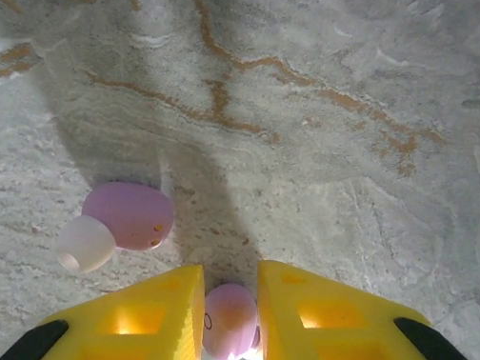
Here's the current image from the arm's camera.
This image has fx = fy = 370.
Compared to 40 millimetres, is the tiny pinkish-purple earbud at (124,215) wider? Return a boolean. False
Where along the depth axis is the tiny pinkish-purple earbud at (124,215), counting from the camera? About 83 millimetres
